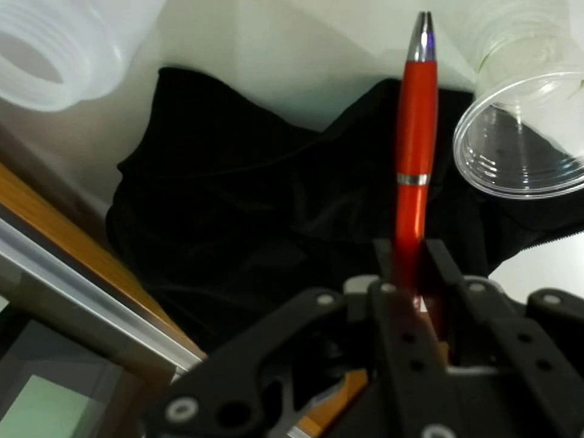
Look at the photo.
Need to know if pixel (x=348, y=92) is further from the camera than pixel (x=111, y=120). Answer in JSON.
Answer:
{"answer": false}
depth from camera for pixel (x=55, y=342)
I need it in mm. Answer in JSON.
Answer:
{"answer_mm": 595}
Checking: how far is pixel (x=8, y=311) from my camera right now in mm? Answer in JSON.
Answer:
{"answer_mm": 532}
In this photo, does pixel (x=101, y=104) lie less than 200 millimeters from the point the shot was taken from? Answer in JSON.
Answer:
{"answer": false}
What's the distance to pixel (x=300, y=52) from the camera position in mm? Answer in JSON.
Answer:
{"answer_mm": 319}
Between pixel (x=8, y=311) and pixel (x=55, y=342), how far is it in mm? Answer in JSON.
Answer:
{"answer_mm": 86}
